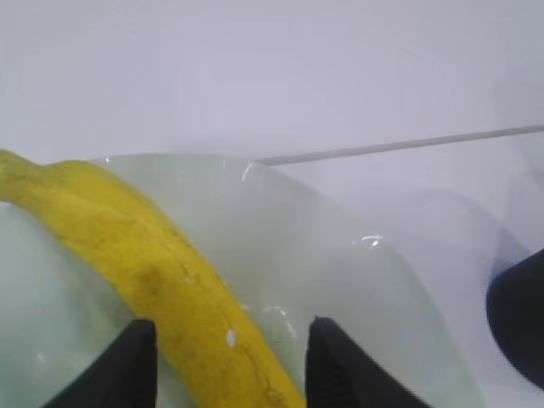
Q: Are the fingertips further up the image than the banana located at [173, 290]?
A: No.
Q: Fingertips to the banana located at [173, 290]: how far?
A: About 8.0 cm straight-line.
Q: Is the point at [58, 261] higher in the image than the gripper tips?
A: Yes.
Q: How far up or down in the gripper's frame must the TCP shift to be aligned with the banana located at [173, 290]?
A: It's 2.2 cm down.
